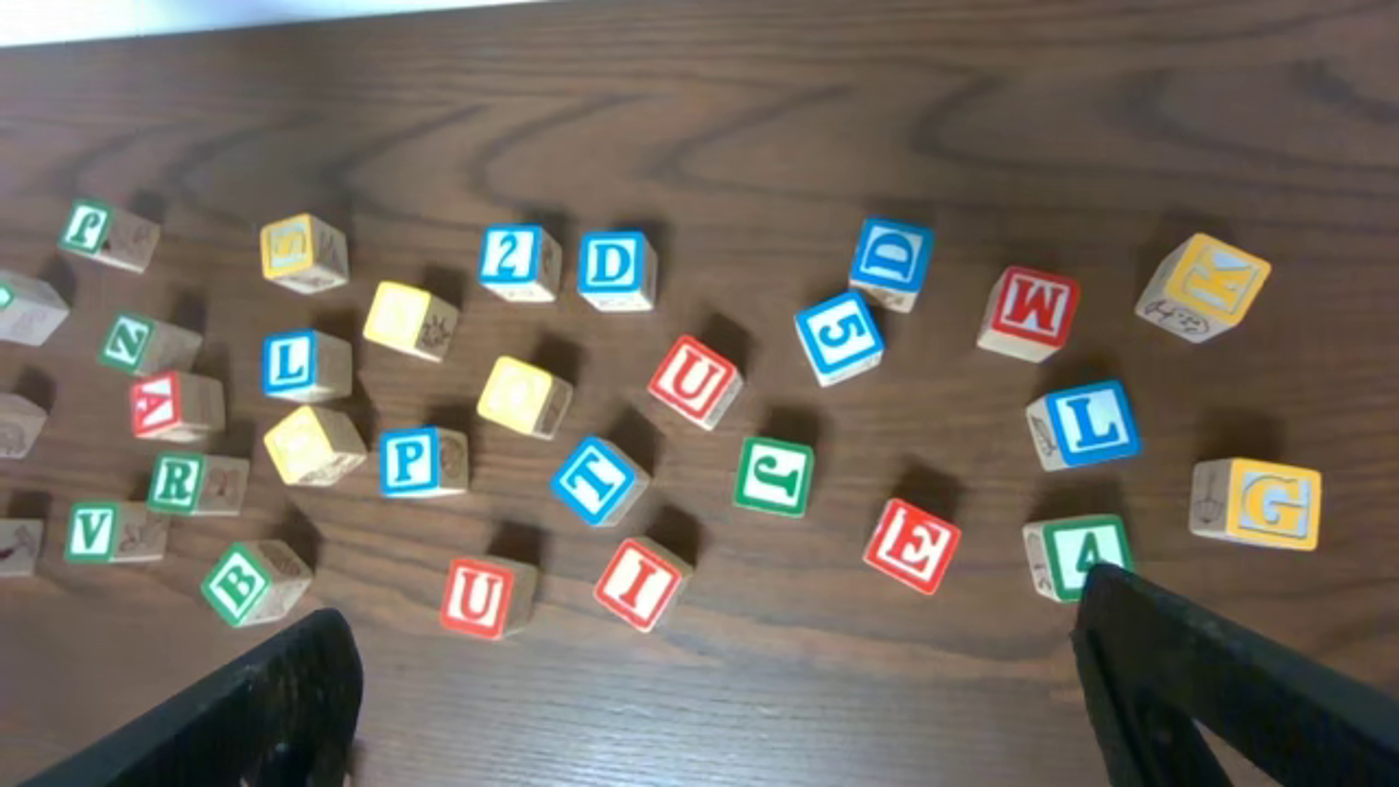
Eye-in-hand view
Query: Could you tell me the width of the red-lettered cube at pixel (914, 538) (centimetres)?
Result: 3.1 centimeters.
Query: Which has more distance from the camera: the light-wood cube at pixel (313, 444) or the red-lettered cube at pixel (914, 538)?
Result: The light-wood cube.
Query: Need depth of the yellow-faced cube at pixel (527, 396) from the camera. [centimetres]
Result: 33.1 centimeters.
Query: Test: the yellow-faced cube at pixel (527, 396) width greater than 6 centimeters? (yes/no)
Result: No.
